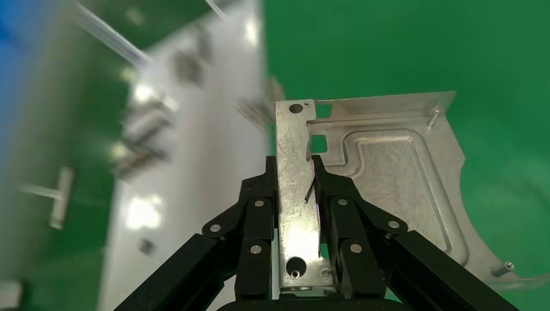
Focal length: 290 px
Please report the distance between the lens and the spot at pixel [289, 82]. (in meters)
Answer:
0.398 m
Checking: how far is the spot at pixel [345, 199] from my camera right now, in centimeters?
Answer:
12.1 cm
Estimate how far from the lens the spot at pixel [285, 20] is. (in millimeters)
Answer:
441 mm
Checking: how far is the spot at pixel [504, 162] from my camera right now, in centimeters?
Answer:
26.1 cm
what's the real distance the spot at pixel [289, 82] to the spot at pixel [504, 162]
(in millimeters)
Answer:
256 mm
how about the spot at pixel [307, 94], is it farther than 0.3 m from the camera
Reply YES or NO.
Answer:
YES
